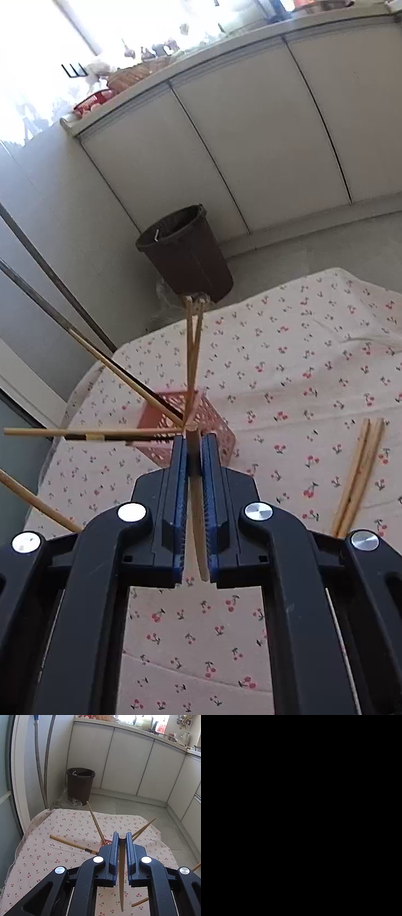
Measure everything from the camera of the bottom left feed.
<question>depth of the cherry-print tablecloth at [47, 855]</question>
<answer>388 millimeters</answer>
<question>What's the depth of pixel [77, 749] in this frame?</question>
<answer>1065 millimeters</answer>
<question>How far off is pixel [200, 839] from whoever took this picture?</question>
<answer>714 millimeters</answer>
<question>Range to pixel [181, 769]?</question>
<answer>1042 millimeters</answer>
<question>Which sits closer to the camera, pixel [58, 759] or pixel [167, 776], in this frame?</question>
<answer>pixel [58, 759]</answer>
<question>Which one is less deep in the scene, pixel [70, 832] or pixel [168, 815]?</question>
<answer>pixel [70, 832]</answer>
